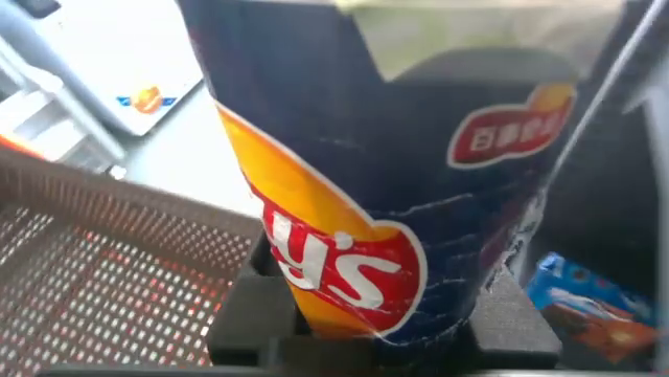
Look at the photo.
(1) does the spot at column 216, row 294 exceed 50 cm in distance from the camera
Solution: Nope
